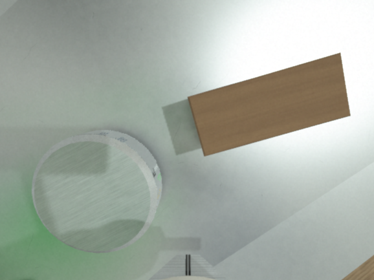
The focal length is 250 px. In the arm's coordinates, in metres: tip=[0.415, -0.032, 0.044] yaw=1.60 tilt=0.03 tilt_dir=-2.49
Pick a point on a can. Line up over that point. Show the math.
Can: pixel (97, 191)
Spot straight below the gripper: (189, 213)
Offset right in the picture ~ -0.060 m
Offset up in the picture ~ 0.031 m
Picture right, in the arm's axes = (cos(yaw), sin(yaw)) = (cos(1.60), sin(1.60)) = (-0.029, 1.000)
Picture up, in the arm's axes = (-sin(yaw), cos(yaw)) = (-1.000, -0.029)
Move = offset right * picture right + offset up * picture up = -0.060 * (-0.029, 1.000) + 0.031 * (-1.000, -0.029) = (-0.029, -0.061) m
New position = tip + move = (0.415, -0.032) + (-0.029, -0.061) = (0.386, -0.093) m
Distance to move = sqrt((-0.029)**2 + (-0.061)**2) = 0.068 m
Lined up to begin with (within 0.02 m)? 0.068 >= 0.02, so no
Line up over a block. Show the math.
Block: pixel (271, 105)
Spot straight below the gripper: (189, 213)
Offset right in the picture ~ 0.049 m
Offset up in the picture ~ 0.088 m
Picture right, in the arm's axes = (cos(yaw), sin(yaw)) = (cos(1.60), sin(1.60)) = (-0.029, 1.000)
Picture up, in the arm's axes = (-sin(yaw), cos(yaw)) = (-1.000, -0.029)
Move = offset right * picture right + offset up * picture up = 0.049 * (-0.029, 1.000) + 0.088 * (-1.000, -0.029) = (-0.089, 0.046) m
New position = tip + move = (0.415, -0.032) + (-0.089, 0.046) = (0.326, 0.014) m
Distance to move = sqrt((-0.089)**2 + 0.046**2) = 0.100 m
Lined up to begin with (within 0.02 m)? 0.100 >= 0.02, so no
